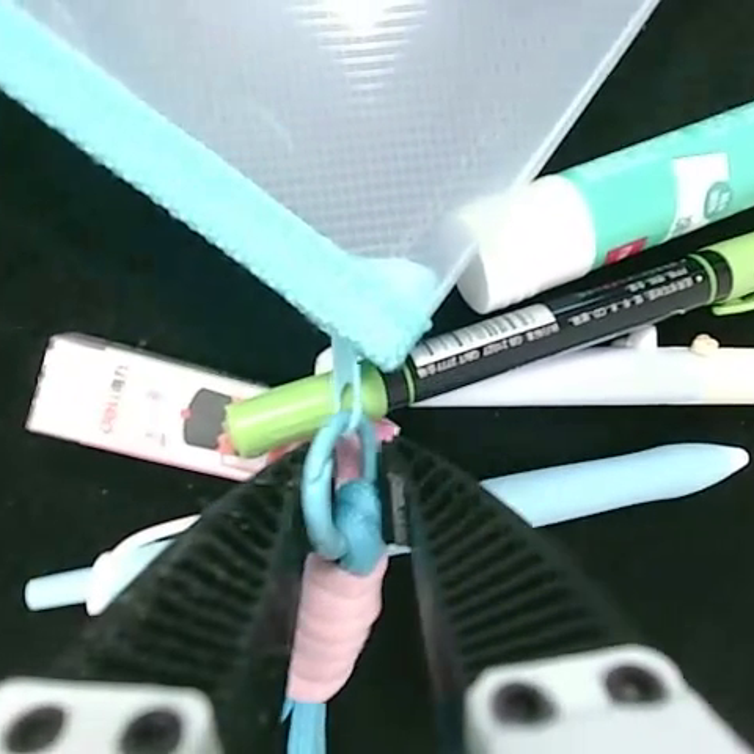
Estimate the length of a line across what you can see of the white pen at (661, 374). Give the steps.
Physical span ≈ 1.2 cm
Edges: (661, 348), (662, 404)
Span in pixels = √((662 − 661)² + (404 − 348)²) = 56 px
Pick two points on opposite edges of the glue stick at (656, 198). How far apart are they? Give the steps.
Physical span ≈ 1.9 cm
Edges: (635, 145), (672, 237)
Span in pixels = √((672 − 635)² + (237 − 145)²) = 99 px
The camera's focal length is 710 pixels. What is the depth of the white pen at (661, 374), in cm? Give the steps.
Depth = focal length × physical span / span in pixels = 710 × 1.2 / 56 = 15.2 cm
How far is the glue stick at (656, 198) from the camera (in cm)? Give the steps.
Depth = focal length × physical span / span in pixels = 710 × 1.9 / 99 = 13.6 cm
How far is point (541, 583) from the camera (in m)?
0.095
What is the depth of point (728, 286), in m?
0.145
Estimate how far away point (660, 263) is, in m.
0.153
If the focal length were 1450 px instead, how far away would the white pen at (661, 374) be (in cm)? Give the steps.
Depth = focal length × physical span / span in pixels = 1450 × 1.2 / 56 = 31.1 cm
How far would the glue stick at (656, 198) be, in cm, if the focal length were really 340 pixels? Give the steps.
Depth = focal length × physical span / span in pixels = 340 × 1.9 / 99 = 6.5 cm
